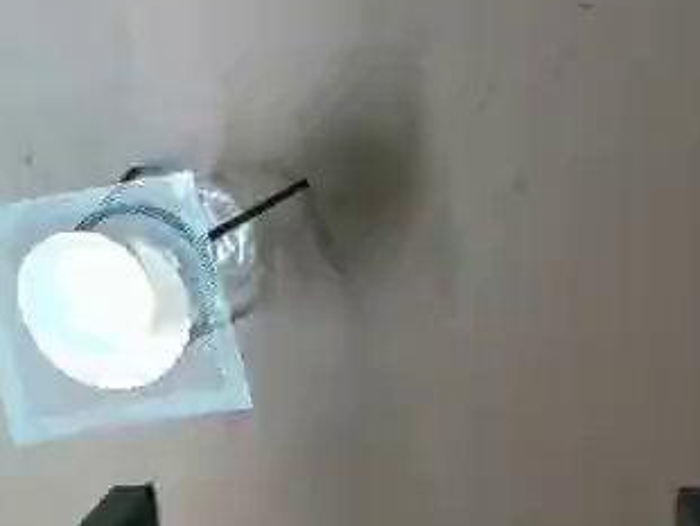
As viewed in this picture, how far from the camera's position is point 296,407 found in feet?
1.989

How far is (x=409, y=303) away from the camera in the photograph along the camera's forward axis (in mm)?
573

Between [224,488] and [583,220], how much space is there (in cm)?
30.7

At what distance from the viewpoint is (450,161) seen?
543 mm

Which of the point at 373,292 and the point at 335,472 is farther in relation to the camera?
the point at 335,472

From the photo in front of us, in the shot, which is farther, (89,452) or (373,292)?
(89,452)

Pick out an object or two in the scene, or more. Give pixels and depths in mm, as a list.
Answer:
- cup (105, 292): 444 mm

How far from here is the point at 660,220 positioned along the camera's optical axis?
20.86 inches

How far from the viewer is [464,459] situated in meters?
0.596

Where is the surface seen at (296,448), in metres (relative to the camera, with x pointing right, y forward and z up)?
(-0.034, 0.614, -0.124)

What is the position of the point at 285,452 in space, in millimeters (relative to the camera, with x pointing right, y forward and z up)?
(-41, 616, -128)

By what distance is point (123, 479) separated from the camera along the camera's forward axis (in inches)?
25.30

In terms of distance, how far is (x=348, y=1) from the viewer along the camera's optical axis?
0.528 metres

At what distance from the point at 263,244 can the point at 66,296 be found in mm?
157

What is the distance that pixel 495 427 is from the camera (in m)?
0.586

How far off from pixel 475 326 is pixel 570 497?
138 millimetres

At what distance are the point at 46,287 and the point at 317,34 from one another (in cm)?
21.6

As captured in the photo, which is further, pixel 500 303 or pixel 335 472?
pixel 335 472
